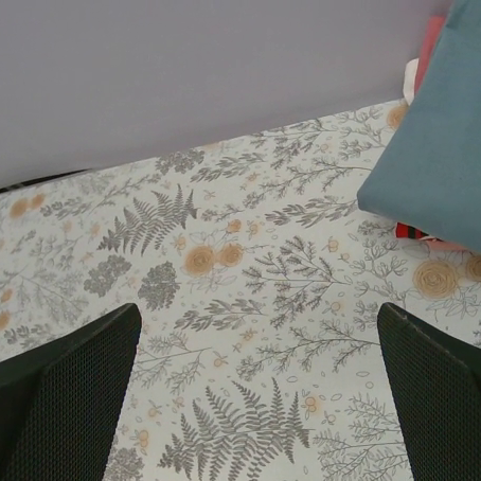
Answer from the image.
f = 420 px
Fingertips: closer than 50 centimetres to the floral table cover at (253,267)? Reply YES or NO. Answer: YES
